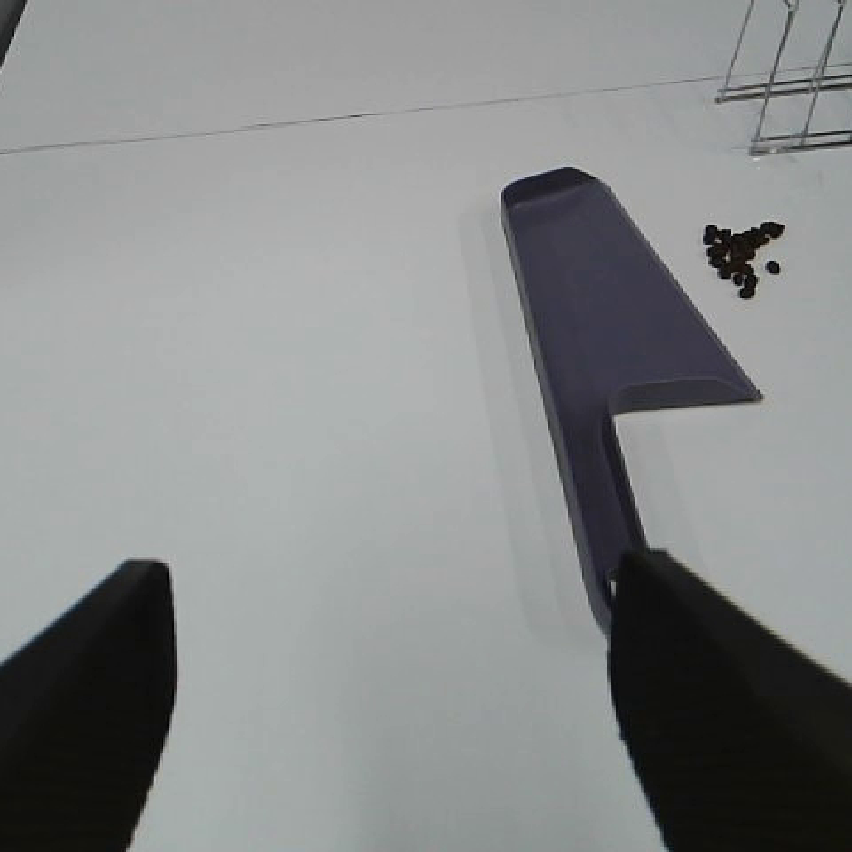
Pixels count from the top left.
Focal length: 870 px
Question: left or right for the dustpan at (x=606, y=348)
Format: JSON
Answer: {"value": "right"}

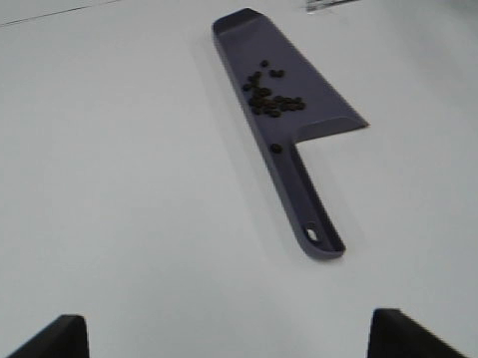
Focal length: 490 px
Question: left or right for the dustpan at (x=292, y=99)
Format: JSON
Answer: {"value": "right"}

